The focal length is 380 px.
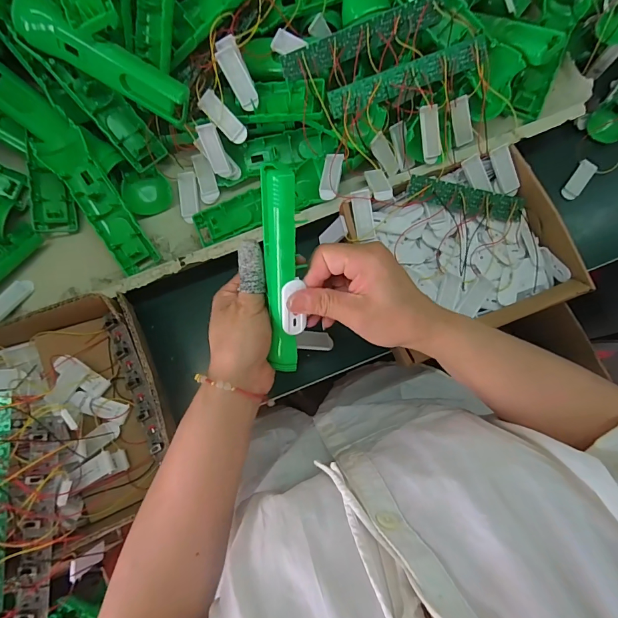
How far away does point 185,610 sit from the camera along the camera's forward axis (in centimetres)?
24.6

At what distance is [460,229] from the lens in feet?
1.333

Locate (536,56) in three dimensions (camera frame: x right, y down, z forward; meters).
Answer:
(0.225, -0.249, 0.372)

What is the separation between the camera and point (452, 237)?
416 millimetres

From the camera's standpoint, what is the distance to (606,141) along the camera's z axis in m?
0.448

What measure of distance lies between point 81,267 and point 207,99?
8.84 inches

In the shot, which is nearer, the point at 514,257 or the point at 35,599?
the point at 35,599

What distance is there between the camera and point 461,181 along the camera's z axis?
419 millimetres

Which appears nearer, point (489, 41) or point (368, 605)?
point (368, 605)

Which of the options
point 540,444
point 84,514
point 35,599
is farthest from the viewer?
point 84,514

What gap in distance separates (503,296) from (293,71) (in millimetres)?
312

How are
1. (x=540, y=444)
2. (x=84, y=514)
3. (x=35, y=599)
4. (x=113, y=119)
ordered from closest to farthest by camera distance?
(x=540, y=444)
(x=35, y=599)
(x=84, y=514)
(x=113, y=119)

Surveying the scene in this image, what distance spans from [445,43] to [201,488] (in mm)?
454

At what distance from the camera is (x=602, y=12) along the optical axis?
0.413m

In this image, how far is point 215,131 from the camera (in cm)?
38.9

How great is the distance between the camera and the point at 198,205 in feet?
1.415

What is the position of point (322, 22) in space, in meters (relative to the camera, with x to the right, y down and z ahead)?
(0.014, -0.288, 0.382)

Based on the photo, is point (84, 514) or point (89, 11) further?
point (84, 514)

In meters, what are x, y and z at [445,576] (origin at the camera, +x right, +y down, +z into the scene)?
(0.068, 0.134, 0.188)

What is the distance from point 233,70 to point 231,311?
0.243 metres

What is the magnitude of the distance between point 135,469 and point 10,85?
0.406m

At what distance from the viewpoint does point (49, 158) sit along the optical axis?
383 millimetres

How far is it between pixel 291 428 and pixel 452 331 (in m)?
0.268
